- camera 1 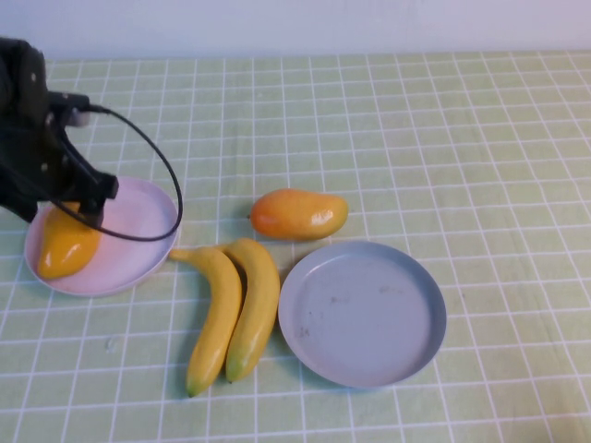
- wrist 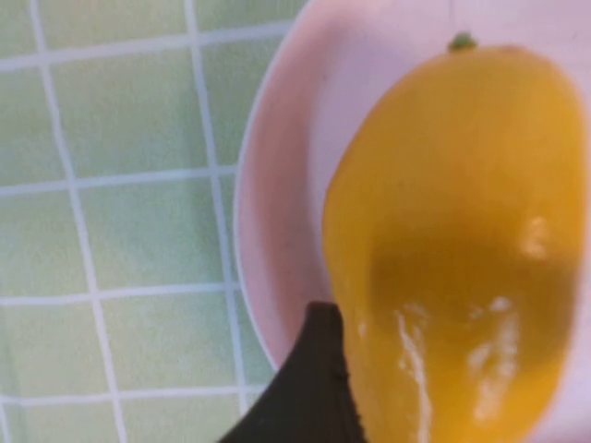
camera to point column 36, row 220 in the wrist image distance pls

Looking through the camera, point column 36, row 220 in the wrist image is about 19.9 cm away.

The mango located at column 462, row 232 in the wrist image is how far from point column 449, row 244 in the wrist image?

The actual distance between point column 449, row 244 in the wrist image and the mango located at column 462, row 232 in the wrist image is close to 0.4 cm.

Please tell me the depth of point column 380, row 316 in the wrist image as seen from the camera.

Point column 380, row 316 in the wrist image lies at roughly 13.2 cm from the camera.

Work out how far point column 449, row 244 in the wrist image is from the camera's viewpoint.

Point column 449, row 244 in the wrist image lies at roughly 12.3 cm from the camera.

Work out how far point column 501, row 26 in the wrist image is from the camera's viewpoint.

The camera is separated from point column 501, row 26 in the wrist image by 15.9 cm.

